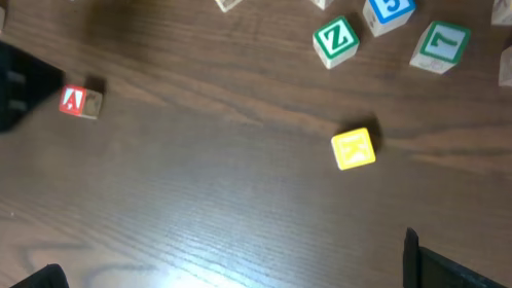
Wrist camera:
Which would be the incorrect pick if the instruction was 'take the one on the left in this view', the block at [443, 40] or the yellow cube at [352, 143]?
the block

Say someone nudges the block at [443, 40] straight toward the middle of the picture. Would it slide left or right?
left

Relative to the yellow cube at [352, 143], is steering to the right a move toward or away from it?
toward

